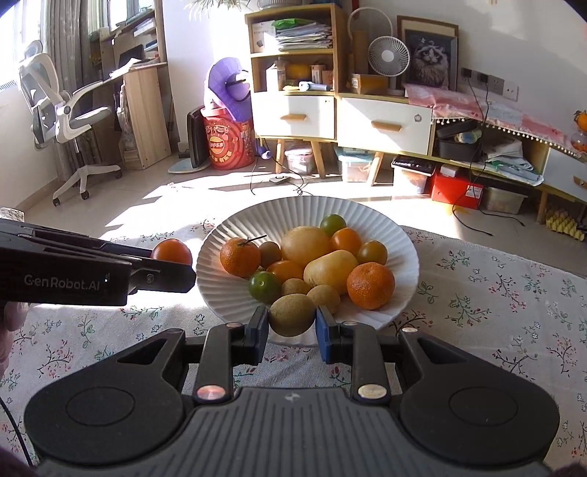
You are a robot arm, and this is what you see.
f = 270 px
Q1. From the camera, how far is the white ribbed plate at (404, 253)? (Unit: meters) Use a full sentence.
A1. Relative to the camera, the white ribbed plate at (404, 253) sits at a depth of 0.244 m.

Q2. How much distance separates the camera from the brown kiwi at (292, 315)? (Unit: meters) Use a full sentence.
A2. The brown kiwi at (292, 315) has a depth from the camera of 0.133 m.

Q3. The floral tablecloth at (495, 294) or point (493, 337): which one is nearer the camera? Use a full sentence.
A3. The floral tablecloth at (495, 294) and point (493, 337) differ in depth, and the closer of them is point (493, 337).

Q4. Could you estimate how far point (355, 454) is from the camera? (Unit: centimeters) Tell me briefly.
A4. Point (355, 454) is at a depth of 3.8 cm.

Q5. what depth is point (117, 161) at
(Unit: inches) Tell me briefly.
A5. The depth of point (117, 161) is 63.6 in.

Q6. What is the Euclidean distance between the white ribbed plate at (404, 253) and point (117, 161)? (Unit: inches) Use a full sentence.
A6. As the crow flies, the white ribbed plate at (404, 253) to point (117, 161) is 80.0 in.

